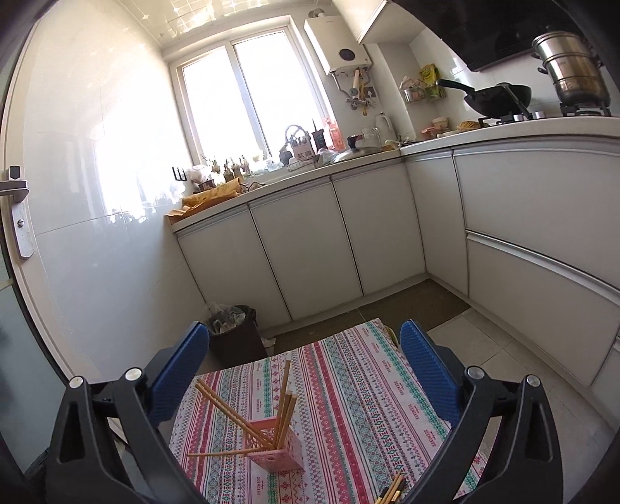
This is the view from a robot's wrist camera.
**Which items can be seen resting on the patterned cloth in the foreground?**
A pink holder, several wooden sticks in and around it, and a further group of sticks near the bottom edge can be seen.

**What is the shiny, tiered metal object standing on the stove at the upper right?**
It is a stacked metal steamer pot.

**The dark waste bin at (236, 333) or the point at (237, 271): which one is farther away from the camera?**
the point at (237, 271)

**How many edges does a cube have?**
Twelve edges.

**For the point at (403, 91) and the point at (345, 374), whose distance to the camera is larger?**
the point at (403, 91)

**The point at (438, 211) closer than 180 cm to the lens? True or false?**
true

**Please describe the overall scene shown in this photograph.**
The photograph shows a bright domestic kitchen with pale cabinets arranged along two walls beneath a continuous countertop. Daylight enters through a large window, and various household items rest on the counter. In the foreground, the dark gripper with blue pads extends over a surface covered with a colourful patterned cloth.

